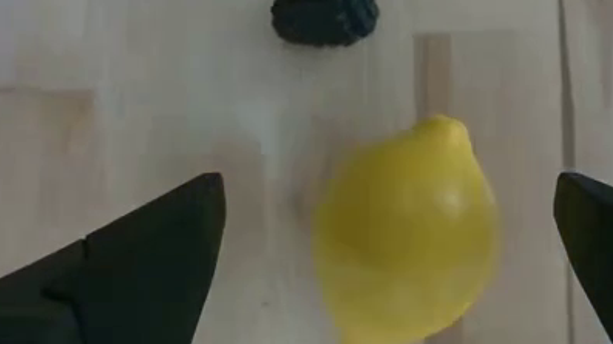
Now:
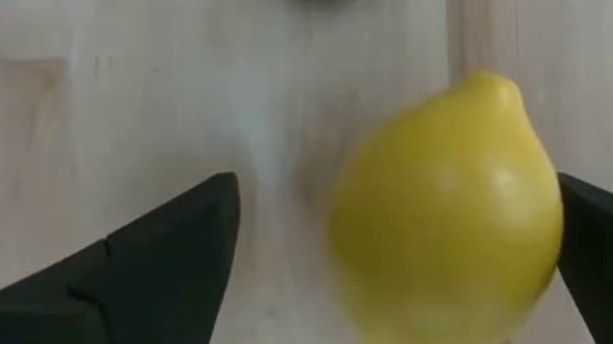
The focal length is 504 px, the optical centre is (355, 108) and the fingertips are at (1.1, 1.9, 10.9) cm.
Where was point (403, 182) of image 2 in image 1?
[375, 200]
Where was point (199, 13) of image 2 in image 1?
[208, 53]
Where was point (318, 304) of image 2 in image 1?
[307, 291]
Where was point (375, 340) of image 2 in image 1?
[350, 325]
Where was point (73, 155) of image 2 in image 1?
[101, 168]
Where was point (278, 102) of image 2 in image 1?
[273, 127]
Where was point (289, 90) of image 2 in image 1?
[283, 118]
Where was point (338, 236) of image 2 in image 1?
[324, 240]
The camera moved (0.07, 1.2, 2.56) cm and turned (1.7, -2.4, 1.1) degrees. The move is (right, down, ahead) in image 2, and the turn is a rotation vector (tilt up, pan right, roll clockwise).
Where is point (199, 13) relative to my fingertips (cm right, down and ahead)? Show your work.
In image 1: (208, 53)
Lens distortion: small
Corrected for the turn = (208, 53) rotated by (-1.7, 2.4, -1.1) degrees = (230, 71)
Parallax in y = 71 - 13 = 58 px
Pixels from centre = 71 - 108 = -37 px
Depth = (focal length × move down - pixels from centre × move ahead) / parallax = (504 × 1.2 - (-37) × 2.56) / 58 = (604.8 - (-94.72)) / 58 = 699.52 / 58 = 12.1 cm
Right of the camera = (x - centre x) × depth / focal length = (199 - 355) × 12.1 / 504 = -3.7 cm
Down from the camera = (y - centre y) × depth / focal length = (13 - 108) × 12.1 / 504 = -2.3 cm
From the fingertips = (right, down, depth) - fingertips = (-3.7, -2.3, 12.1) - (1.1, 1.9, 10.9) = (-4.8, -4.2, 1.2) cm
Is that point where the fingertips would close? no
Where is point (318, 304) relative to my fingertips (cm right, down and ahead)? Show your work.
In image 1: (307, 291)
Lens distortion: small, but the parallax is too slight for a reliable depth
Depth by eye ≈ 11.9 cm
Right of the camera = (x - centre x) × depth / focal length = (318 - 355) × 11.9 / 504 = -0.9 cm
Down from the camera = (y - centre y) × depth / focal length = (304 - 108) × 11.9 / 504 = 4.6 cm
From the fingertips = (right, down, depth) - fingertips = (-0.9, 4.6, 11.9) - (1.1, 1.9, 10.9) = (-2.0, 2.7, 1.0) cm
Is that point where the fingertips would close? no
